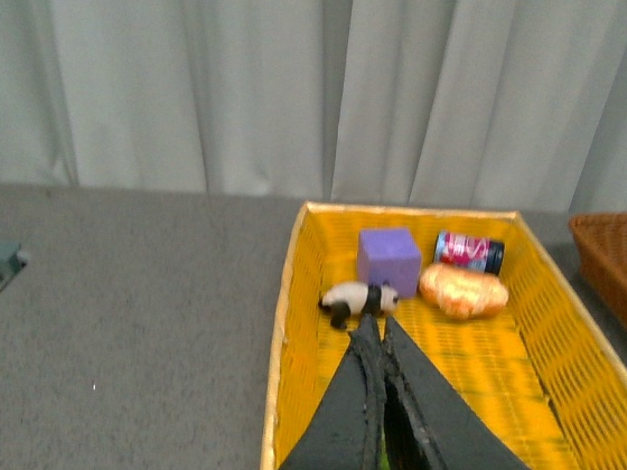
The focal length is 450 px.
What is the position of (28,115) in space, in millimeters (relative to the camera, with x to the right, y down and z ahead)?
(-417, -174, 670)

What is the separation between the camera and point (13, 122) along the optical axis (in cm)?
67.3

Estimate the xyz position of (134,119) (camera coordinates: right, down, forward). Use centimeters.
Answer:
(-25.7, -16.6, 65.6)

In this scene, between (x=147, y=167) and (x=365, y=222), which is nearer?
(x=365, y=222)

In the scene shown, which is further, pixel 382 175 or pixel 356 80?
pixel 382 175

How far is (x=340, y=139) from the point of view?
639mm

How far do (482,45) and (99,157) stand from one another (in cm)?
57.1

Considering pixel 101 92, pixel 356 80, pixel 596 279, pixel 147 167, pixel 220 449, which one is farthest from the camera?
pixel 147 167

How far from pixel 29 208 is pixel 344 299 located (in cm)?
50.4

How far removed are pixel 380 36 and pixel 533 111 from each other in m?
0.25

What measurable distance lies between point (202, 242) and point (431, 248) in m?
0.30

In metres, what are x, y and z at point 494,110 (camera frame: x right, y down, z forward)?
(0.261, -0.180, 0.637)

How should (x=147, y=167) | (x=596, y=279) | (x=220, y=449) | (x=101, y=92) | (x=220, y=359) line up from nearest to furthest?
(x=220, y=449) < (x=220, y=359) < (x=596, y=279) < (x=101, y=92) < (x=147, y=167)

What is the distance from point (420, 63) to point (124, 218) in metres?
0.47

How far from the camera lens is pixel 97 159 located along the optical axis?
698mm

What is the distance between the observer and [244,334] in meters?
0.47

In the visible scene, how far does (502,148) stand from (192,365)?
531 millimetres

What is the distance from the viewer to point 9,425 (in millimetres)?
375

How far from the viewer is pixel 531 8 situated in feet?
1.85

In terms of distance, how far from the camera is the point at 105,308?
49.5 cm

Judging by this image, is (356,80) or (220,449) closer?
(220,449)

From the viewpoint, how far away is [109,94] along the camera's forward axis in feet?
2.09

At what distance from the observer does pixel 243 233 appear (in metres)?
0.62
